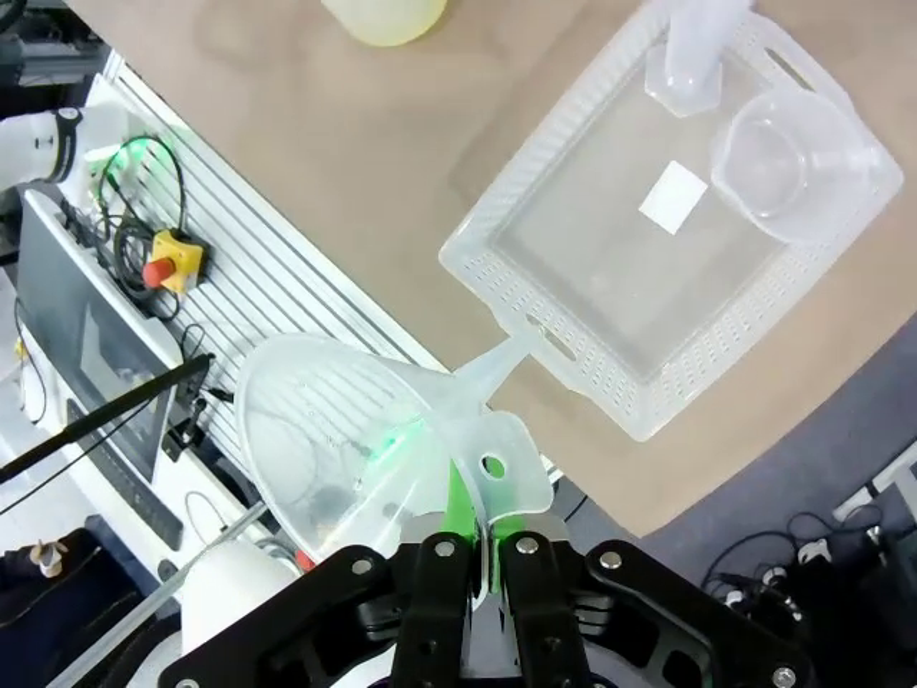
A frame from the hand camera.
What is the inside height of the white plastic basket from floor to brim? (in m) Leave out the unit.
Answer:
0.074
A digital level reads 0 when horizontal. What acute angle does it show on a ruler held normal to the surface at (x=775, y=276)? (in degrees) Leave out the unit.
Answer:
2
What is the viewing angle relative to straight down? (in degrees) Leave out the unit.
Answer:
27
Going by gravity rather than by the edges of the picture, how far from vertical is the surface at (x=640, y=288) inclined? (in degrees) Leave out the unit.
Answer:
90
